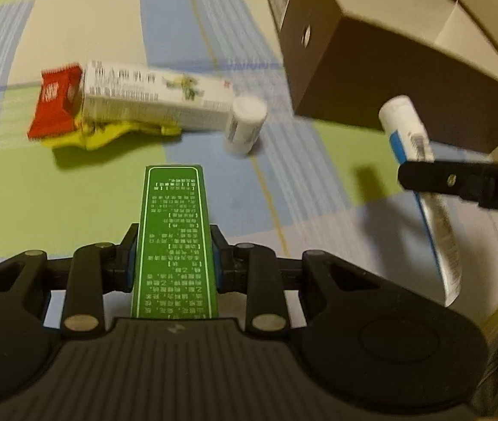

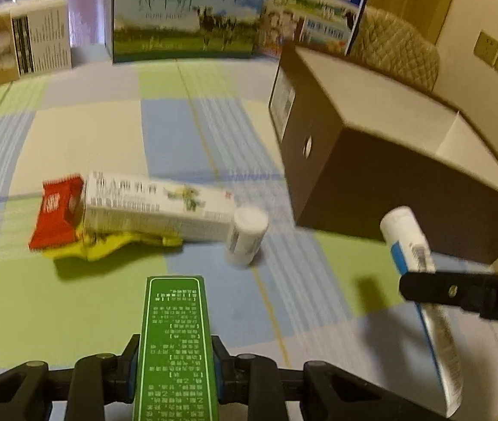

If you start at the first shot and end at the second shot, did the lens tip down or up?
Up
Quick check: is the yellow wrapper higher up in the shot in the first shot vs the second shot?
Yes
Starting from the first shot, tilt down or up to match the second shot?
Up
